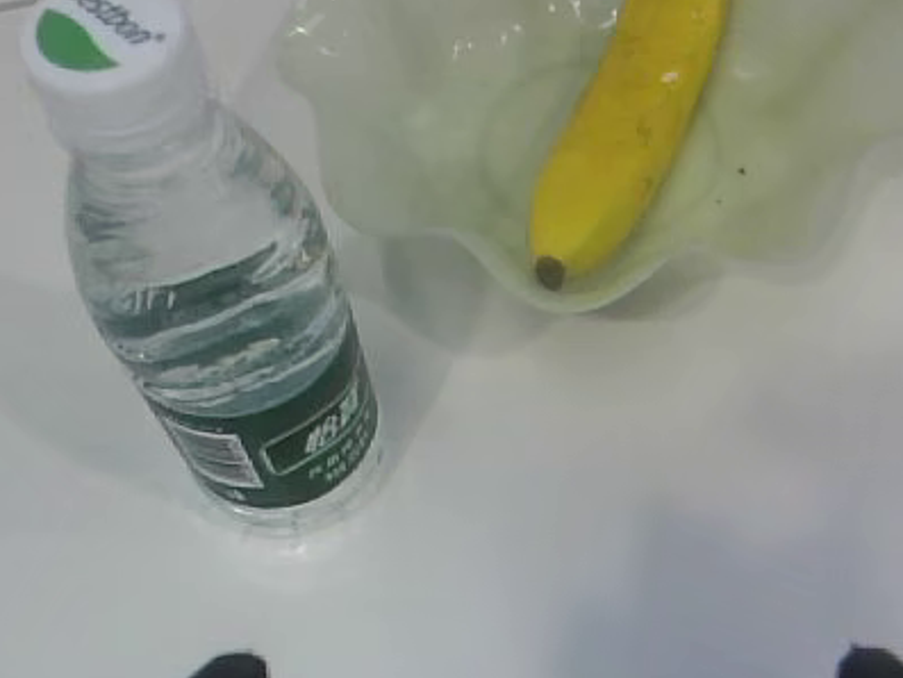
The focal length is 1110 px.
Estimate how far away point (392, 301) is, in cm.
39.4
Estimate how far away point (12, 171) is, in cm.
42.7
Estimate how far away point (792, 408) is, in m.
0.37
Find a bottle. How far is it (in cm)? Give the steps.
Location: (219, 315)
Edge pixels: (89, 316), (297, 177)
Apparent size = √((297 − 89)² + (316 − 177)²) = 250 px
Physical size ≈ 5.7 cm
Distance from the camera = focal length × physical size / apparent size = 1110 × 5.7 / 250 = 25.3 cm
